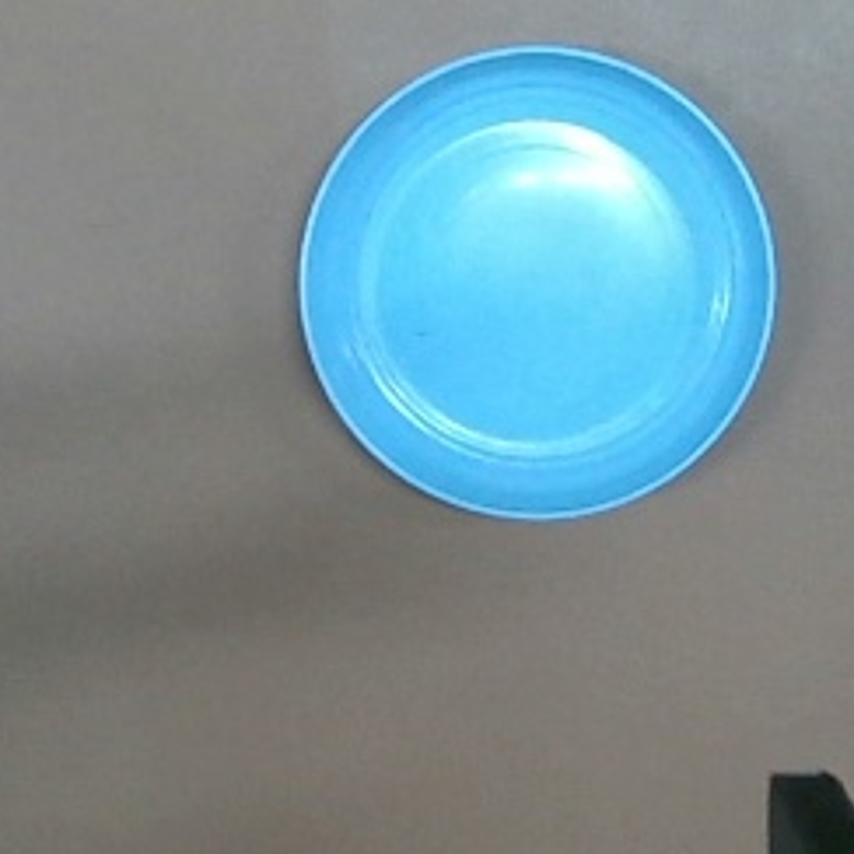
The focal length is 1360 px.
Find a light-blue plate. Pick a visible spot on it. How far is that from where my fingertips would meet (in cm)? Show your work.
Where the fingertips would meet: at (371, 799), depth ≈ 16.4 cm
Light-blue plate: at (540, 274), depth ≈ 57.4 cm
Ahead = object depth − fingertip depth = 57.4 − 16.4 = 41.0 cm
Right of the fingertips ≈ 4.5 cm
Down from the fingertips ≈ -7.3 cm
Total distance = √(ahead² + right² + down²) = √(41.0² + 4.5² + (-7.3)²) = 41.9 cm
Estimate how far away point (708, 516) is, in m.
0.589
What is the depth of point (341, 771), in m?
0.613
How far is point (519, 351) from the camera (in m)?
0.577
